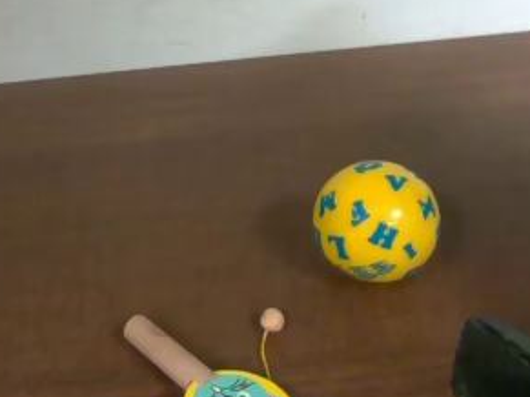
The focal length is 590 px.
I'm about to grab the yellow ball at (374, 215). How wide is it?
Approx. 2.6 in.
